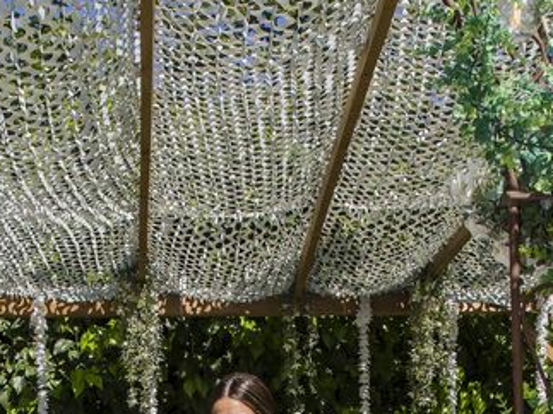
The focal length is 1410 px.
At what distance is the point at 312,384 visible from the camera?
6.90m

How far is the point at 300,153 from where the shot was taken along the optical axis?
4630 millimetres

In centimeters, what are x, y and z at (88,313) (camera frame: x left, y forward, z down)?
(87, 643, 49)

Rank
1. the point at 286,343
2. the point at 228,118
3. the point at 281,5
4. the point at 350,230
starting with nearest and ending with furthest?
the point at 281,5
the point at 228,118
the point at 350,230
the point at 286,343

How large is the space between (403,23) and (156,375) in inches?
114

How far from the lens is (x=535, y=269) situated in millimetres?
2947

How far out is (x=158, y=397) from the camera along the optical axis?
22.9ft

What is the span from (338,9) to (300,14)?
0.32 feet

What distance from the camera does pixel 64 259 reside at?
577cm

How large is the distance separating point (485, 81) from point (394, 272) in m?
3.69

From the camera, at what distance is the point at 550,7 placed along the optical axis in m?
2.47

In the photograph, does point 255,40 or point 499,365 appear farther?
point 499,365

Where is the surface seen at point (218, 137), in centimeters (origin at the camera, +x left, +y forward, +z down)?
(18, 444, -22)

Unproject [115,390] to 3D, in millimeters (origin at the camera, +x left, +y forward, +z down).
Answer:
(798, 6929, 912)

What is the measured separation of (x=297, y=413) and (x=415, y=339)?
0.72m

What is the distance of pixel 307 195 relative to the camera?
16.9ft

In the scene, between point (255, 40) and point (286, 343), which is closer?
point (255, 40)

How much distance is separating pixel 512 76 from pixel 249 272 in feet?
11.7

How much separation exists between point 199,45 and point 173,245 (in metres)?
1.93

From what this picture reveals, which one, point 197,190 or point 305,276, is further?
point 305,276

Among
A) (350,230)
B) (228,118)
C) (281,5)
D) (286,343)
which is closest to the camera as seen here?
(281,5)

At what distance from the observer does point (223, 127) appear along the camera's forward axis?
435 cm

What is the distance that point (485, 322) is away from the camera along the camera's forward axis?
7268 millimetres
